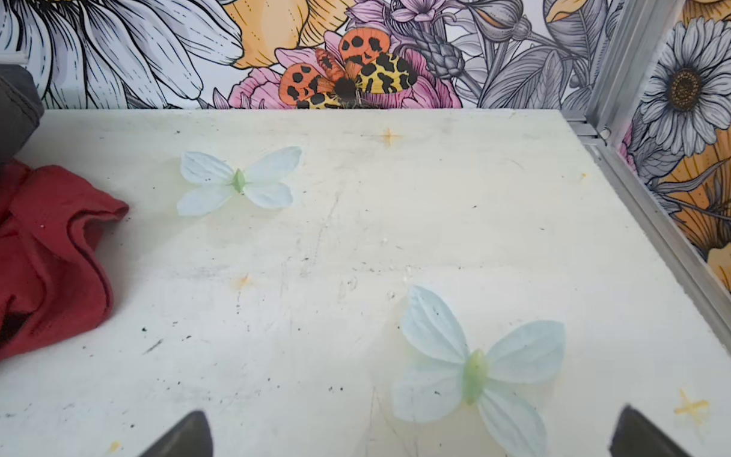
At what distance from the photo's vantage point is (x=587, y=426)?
0.214m

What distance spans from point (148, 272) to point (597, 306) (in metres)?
0.306

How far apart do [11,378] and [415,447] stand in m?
0.220

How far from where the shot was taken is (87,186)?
1.063ft

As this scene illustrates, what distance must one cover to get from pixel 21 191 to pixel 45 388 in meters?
0.133

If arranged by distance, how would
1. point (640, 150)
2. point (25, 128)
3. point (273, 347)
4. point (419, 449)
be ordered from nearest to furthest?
1. point (419, 449)
2. point (273, 347)
3. point (25, 128)
4. point (640, 150)

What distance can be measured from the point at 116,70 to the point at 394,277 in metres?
0.370

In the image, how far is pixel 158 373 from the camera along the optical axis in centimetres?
24.5

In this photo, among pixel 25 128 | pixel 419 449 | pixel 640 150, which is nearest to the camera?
pixel 419 449

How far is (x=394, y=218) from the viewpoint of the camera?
324 mm

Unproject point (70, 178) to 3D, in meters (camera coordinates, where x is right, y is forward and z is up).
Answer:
(-0.213, 0.322, 0.036)

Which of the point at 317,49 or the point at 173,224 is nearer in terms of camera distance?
the point at 173,224

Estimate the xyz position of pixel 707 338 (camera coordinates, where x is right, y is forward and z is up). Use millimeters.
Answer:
(224, 244, -67)

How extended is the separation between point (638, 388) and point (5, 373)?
35.5 centimetres

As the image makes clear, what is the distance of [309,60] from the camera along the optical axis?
43.5cm

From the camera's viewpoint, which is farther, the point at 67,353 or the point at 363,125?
the point at 363,125

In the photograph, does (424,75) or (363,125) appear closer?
(363,125)

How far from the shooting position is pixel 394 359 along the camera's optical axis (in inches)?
9.62

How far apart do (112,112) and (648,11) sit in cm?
55.6

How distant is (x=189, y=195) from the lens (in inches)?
13.65

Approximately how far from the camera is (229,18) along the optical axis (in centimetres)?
40.7

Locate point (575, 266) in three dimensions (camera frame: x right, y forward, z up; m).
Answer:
(0.157, 0.286, -0.027)

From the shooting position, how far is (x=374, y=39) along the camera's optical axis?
0.419 m
